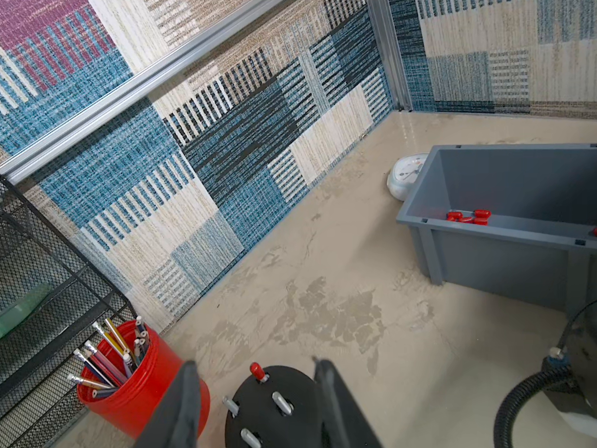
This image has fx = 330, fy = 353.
the fitted sleeve at <256, 370> distance along gripper axis - 160 millimeters.
the fitted sleeve at <256, 370> sideways correction - 4 millimeters left.
